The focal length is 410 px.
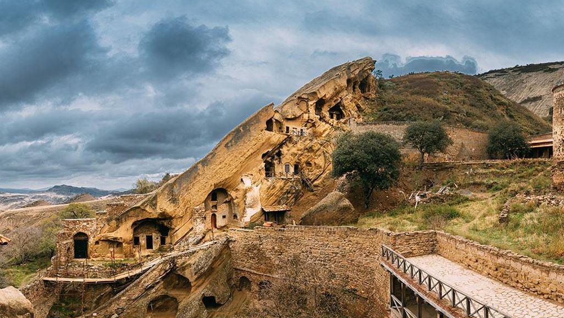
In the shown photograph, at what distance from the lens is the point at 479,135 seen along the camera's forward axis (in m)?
34.2

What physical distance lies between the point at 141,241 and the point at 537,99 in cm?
7898

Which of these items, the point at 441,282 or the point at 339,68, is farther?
the point at 339,68

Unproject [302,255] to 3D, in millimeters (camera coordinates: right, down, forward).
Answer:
(889, 4157, 17534)

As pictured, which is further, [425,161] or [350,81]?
[350,81]

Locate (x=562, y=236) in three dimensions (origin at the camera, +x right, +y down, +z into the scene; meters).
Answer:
(8.02, 2.22, 11.67)

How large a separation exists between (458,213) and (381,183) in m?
6.21

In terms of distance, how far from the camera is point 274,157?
2889cm

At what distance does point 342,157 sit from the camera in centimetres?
2480

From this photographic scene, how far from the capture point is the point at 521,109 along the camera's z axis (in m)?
52.3

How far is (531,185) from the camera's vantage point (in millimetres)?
19983

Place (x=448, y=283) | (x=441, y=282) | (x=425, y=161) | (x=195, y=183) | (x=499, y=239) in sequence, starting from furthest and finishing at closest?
(x=425, y=161), (x=195, y=183), (x=499, y=239), (x=448, y=283), (x=441, y=282)

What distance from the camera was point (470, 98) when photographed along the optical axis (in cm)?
4952

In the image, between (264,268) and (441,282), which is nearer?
(441,282)

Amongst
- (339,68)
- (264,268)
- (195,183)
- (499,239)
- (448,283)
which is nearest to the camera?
(448,283)

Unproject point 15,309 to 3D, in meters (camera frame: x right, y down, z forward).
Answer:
(-3.56, 2.01, 5.46)

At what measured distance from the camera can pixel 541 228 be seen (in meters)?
13.1

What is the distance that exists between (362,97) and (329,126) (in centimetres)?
891

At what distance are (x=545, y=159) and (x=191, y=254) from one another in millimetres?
21248

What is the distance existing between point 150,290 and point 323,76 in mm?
25564

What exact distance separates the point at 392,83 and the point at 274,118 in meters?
29.3

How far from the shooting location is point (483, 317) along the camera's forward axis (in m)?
7.97

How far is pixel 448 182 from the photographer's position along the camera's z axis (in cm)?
2556
